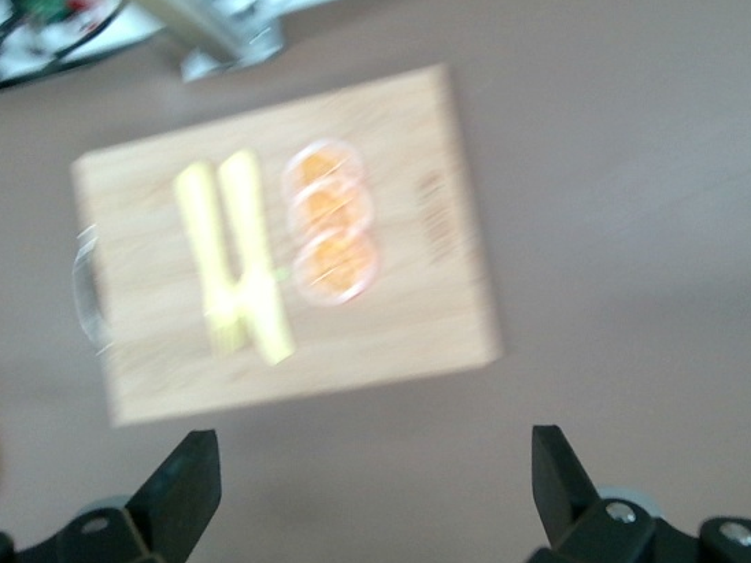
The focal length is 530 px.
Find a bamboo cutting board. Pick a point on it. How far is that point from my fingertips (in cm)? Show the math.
Where the fingertips would meet: pixel (376, 436), depth ≈ 16.4 cm
Bamboo cutting board: pixel (422, 322), depth ≈ 42.9 cm
Ahead = object depth - fingertip depth = 42.9 - 16.4 = 26.5 cm
Right of the fingertips ≈ 2.0 cm
Down from the fingertips ≈ 0.4 cm
Total distance = sqrt(ahead^2 + right^2 + down^2) = sqrt(26.5^2 + 2.0^2 + 0.4^2) = 26.6 cm
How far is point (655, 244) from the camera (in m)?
0.414
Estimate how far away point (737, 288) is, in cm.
40.4
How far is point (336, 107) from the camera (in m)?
0.442
